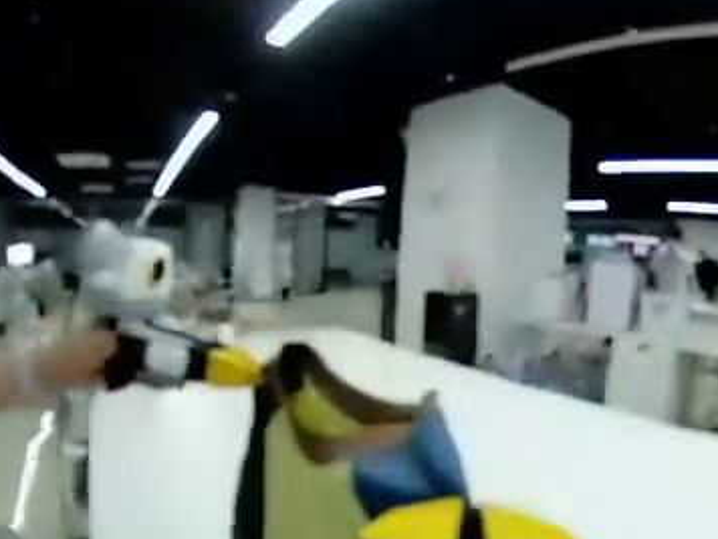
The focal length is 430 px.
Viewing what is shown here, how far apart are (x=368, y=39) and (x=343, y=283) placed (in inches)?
141.60

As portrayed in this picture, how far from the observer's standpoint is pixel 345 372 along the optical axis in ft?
4.41

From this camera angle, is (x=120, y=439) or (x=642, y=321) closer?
(x=120, y=439)

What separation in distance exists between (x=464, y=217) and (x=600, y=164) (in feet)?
9.11

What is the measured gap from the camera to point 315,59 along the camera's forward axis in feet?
10.97

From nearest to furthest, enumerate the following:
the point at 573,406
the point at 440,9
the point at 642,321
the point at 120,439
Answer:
the point at 120,439
the point at 573,406
the point at 642,321
the point at 440,9

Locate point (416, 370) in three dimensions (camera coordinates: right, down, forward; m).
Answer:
(0.187, 0.337, 1.380)

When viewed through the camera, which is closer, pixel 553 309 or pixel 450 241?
pixel 553 309

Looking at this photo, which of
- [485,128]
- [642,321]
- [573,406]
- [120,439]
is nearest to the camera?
[120,439]

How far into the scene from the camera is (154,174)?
228.26 inches

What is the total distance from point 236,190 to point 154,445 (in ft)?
18.78

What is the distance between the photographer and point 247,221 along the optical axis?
592.1 cm

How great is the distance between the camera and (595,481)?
60.5 cm

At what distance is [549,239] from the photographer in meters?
3.24

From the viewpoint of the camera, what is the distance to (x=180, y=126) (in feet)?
15.85

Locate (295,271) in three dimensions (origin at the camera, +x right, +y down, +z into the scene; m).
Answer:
(-0.894, 0.022, 5.908)

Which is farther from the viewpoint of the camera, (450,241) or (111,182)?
(111,182)

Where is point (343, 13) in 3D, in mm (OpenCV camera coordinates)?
(-211, -1820, 2648)

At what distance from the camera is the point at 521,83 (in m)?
3.01

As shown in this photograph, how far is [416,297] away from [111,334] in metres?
3.12

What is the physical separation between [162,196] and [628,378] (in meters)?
6.09

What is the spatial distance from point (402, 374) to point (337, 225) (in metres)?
4.85

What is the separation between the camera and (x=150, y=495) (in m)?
0.57
